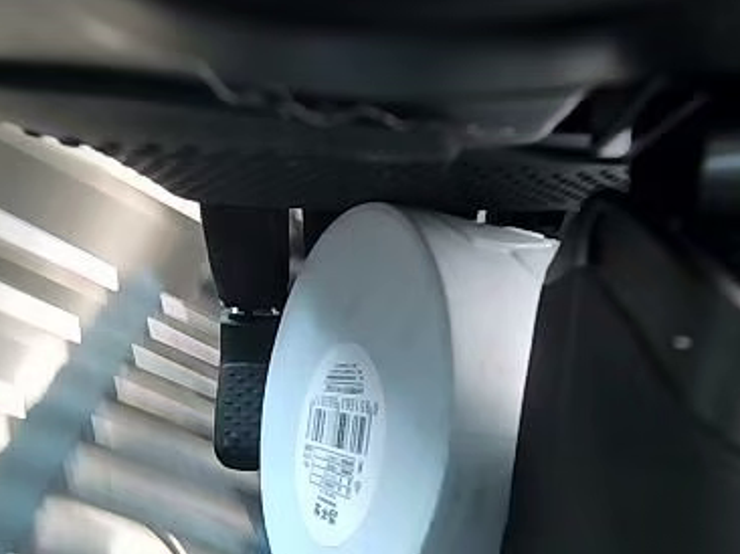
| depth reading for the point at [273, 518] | 10.5 cm |
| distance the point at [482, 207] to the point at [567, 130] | 3.0 cm |
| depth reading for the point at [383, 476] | 7.8 cm |
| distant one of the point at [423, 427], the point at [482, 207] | the point at [482, 207] |
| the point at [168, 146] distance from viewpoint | 6.7 cm |
